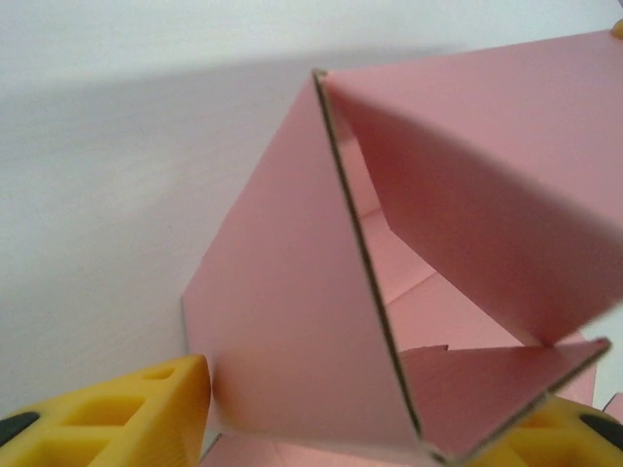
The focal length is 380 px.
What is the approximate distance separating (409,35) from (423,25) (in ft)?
0.070

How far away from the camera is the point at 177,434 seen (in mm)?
71

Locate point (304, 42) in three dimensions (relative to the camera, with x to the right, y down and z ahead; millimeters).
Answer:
(-2, -94, 187)

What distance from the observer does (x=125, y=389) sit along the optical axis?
0.234 feet

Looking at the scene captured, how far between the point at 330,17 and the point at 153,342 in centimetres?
18.1

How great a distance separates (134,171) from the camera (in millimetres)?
128

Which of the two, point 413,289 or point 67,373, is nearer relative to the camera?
point 67,373

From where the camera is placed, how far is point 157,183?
5.15 inches

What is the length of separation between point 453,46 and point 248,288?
0.251m

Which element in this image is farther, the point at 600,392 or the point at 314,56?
the point at 600,392

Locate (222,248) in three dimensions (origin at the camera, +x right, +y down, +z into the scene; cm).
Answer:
(-2.1, 0.4, 9.2)

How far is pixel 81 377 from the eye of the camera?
105 millimetres

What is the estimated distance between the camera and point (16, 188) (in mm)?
110

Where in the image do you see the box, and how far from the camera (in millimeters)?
(292,292), 63 millimeters

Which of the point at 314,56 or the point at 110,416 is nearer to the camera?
the point at 110,416

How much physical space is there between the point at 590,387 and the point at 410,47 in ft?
0.741

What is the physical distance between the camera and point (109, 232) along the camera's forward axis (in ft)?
0.390

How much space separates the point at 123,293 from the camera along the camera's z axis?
116 mm
